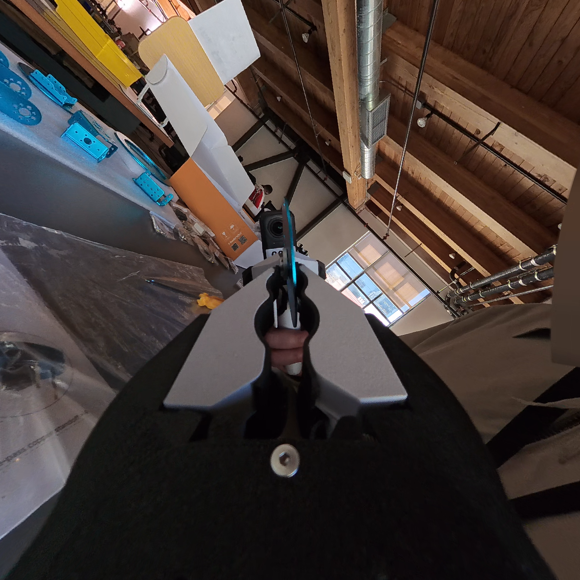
The thin blue metal plate at (290, 250) — depth in centimeters?
Somewhere near 13.0 cm.
How far from the camera would you say the dark table at (61, 193) is in centimeters?
Approximately 24.0 cm.
Which one's further back, the spot at pixel (25, 574) or the spot at pixel (178, 152)?
The spot at pixel (178, 152) lies farther out.
Compare the depth of the spot at pixel (45, 517) and the spot at pixel (77, 3); which is closer to the camera?
The spot at pixel (45, 517) sits closer.
Report the depth value at the spot at pixel (12, 301). [centimeters]
About 13.7 cm.
Checking: how far is the thin blue metal plate at (290, 250) from the dark table at (61, 193) in centimeters?
I'd say 26.0 cm.
